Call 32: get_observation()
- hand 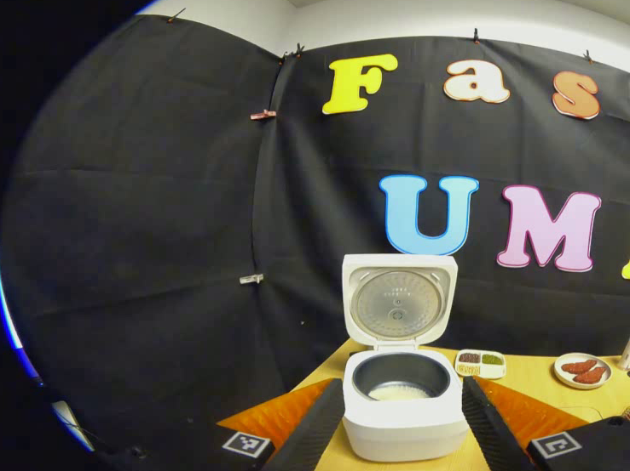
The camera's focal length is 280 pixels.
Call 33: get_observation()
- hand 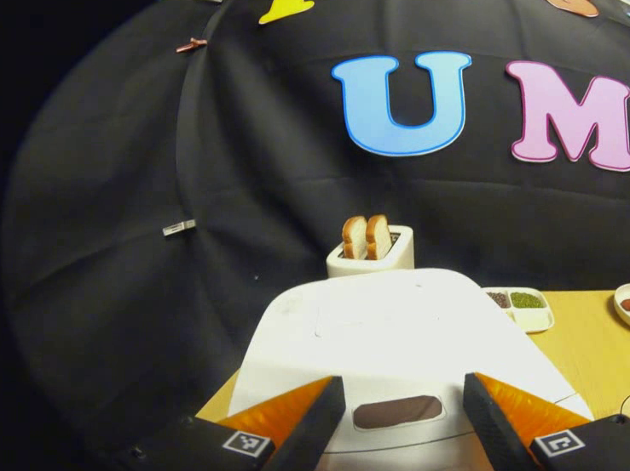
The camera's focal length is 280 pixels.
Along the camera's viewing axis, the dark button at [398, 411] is 5.0in out.
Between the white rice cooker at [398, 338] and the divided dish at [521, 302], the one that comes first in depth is the white rice cooker.
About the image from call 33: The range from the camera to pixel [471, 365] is 5.7in.
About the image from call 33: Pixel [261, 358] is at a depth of 8.3in.
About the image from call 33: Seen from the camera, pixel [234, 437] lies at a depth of 2.7in.
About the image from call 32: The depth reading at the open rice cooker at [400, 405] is 13.3in.
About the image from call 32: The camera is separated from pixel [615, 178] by 17.4in.
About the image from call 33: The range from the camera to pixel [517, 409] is 2.7in.
